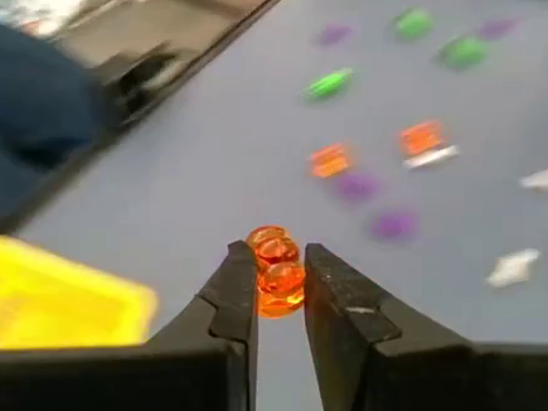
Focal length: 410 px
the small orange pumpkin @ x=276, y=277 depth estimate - 95mm
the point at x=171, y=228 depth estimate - 298mm
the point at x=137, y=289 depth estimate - 269mm
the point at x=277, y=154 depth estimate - 343mm
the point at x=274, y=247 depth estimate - 98mm
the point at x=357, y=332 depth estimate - 67mm
